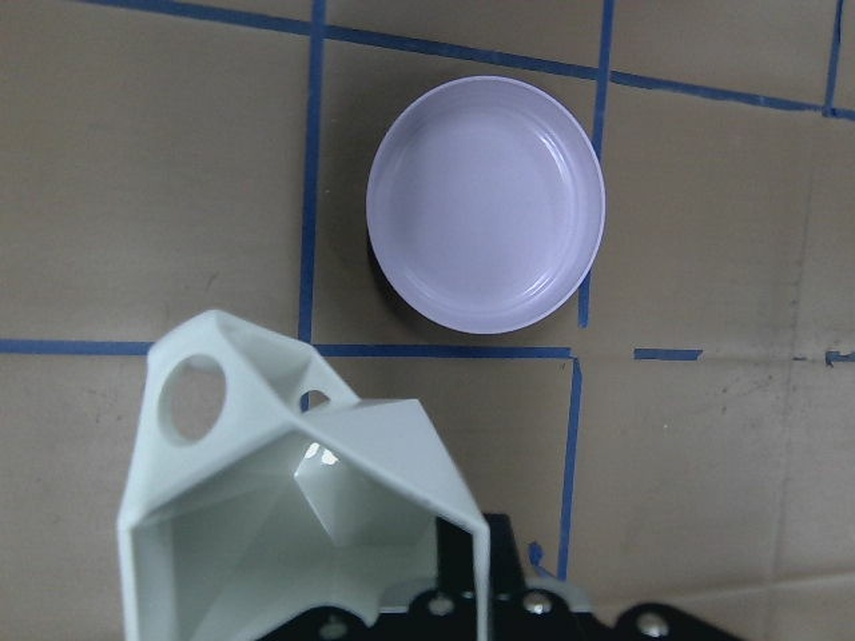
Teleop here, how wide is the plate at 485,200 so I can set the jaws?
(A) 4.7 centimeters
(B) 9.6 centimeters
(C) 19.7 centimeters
C
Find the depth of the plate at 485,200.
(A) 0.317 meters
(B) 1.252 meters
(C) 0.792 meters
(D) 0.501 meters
D
